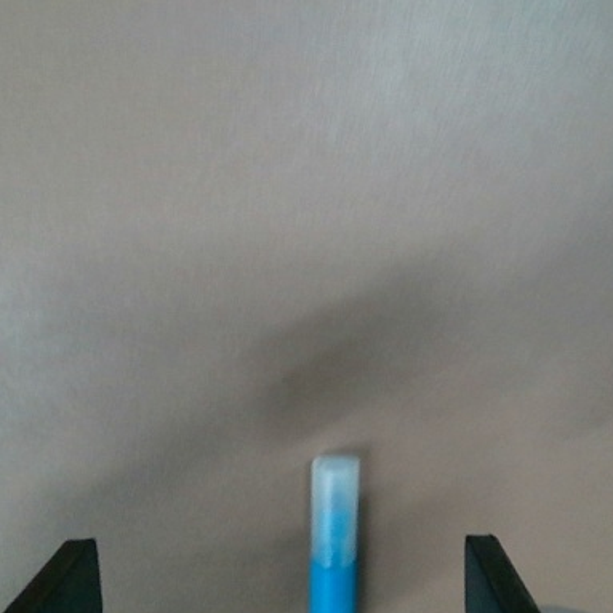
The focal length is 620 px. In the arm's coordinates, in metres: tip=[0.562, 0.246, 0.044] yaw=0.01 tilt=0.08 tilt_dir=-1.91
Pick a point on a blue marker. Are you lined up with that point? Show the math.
Blue marker: at (336, 472)
Where the gripper would land: (294, 469)
Error right in the image ≈ 0.014 m
Error up in the image ≈ 0.001 m
Image right, in the arm's axes = (cos(yaw), sin(yaw)) = (cos(0.01), sin(0.01)) = (1.000, 0.010)
Image up, in the arm's axes = (-sin(yaw), cos(yaw)) = (-0.010, 1.000)
Move = error right * image right + error up * image up = 0.014 * (1.000, 0.010) + 0.001 * (-0.010, 1.000) = (0.014, 0.001) m
Target = tip + move = (0.562, 0.246) + (0.014, 0.001) = (0.576, 0.247) m
Distance to move = sqrt(0.014^2 + 0.001^2) = 0.014 m
Lined up (within 0.02 m)? 0.014 < 0.02, so yes
